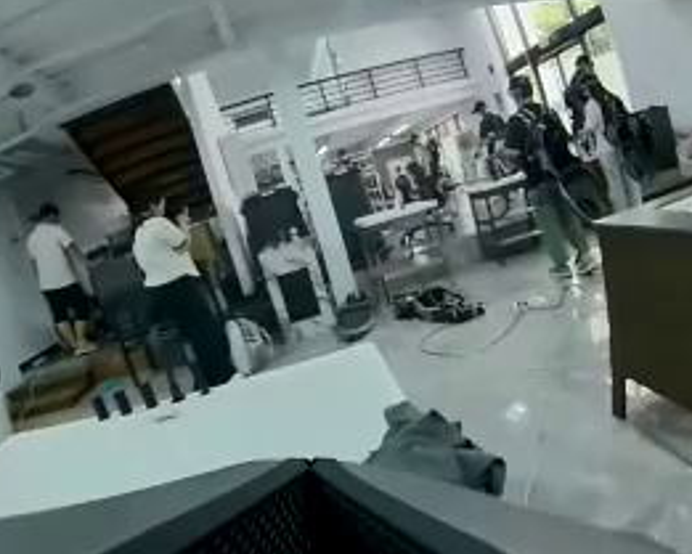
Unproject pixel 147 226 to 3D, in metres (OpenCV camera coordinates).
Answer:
(-1.327, -0.336, 2.485)

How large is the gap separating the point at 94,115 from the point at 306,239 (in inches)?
105.43

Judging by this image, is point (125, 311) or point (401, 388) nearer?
point (401, 388)

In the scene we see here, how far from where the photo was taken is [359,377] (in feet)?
3.721

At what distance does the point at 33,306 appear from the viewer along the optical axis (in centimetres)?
398.0

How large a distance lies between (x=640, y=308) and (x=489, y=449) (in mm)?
738

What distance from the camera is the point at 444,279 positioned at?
3.535m

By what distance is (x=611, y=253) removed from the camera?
1.174m

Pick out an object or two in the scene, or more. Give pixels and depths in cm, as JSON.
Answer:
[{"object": "cloth", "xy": [436, 454], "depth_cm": 63.3}]

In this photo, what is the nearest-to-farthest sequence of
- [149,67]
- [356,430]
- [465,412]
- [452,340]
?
[356,430] < [465,412] < [452,340] < [149,67]

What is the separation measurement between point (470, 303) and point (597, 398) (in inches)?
55.70

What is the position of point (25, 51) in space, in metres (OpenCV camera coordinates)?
(-2.342, -1.665, 2.196)

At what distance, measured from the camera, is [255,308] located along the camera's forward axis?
11.366 feet

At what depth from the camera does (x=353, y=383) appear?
3.669ft

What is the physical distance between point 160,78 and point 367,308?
271.2 cm

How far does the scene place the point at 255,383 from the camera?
126.0cm

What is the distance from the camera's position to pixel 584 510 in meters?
1.011

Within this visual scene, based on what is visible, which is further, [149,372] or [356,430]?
[149,372]
